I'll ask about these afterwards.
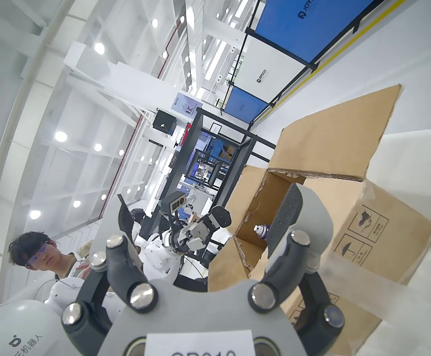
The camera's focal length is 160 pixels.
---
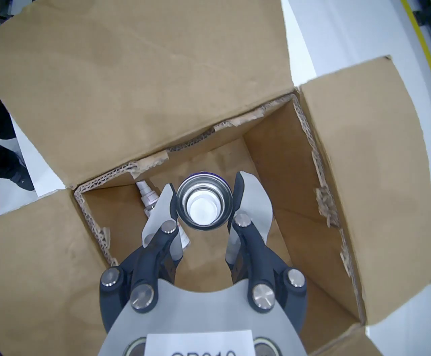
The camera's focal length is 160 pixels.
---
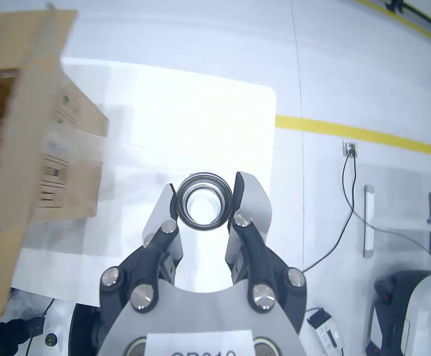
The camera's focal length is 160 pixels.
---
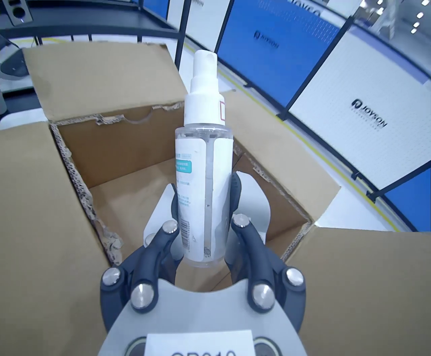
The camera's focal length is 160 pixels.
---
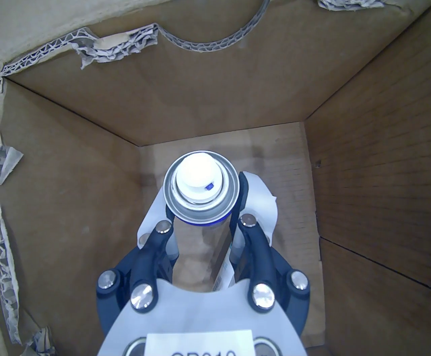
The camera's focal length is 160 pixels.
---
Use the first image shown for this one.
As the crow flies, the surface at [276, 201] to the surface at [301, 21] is 2.5m.
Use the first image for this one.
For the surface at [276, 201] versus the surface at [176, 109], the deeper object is the surface at [176, 109].
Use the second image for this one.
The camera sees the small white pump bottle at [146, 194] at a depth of 0.3m.
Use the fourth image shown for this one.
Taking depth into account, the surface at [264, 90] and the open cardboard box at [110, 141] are 2.5m apart.
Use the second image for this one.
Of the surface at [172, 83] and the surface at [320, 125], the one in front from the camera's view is the surface at [172, 83].
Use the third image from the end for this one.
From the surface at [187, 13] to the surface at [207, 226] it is 1.8m.
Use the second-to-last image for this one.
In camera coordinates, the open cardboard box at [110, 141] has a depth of 0.3m.
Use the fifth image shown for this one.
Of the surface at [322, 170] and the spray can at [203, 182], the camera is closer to the spray can at [203, 182].
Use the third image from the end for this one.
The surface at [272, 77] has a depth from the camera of 1.2m.
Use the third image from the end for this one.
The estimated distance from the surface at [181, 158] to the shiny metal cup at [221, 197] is 0.3m.
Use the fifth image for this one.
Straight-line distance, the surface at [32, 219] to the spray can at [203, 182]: 0.1m.
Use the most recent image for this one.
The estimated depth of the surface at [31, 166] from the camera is 0.1m.
